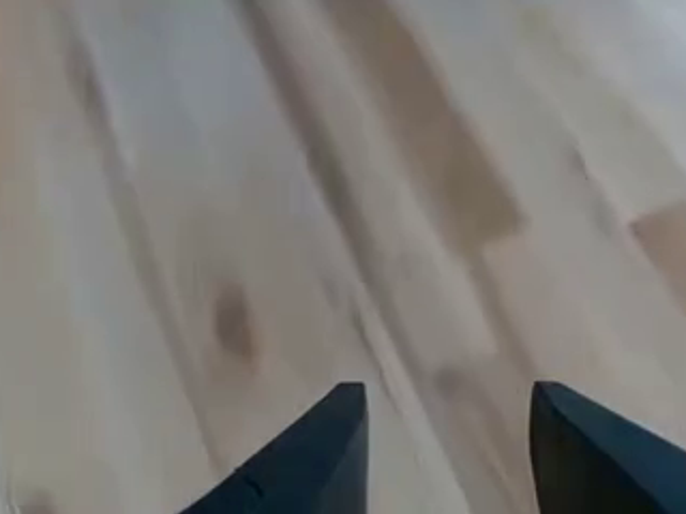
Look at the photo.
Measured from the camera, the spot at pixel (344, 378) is 31.7 centimetres away.
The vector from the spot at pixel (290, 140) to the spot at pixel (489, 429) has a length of 18.4 centimetres.
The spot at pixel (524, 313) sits 32.3 centimetres from the camera.
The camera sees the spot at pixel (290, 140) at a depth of 37.7 centimetres.
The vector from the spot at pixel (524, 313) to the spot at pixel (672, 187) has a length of 10.6 centimetres.
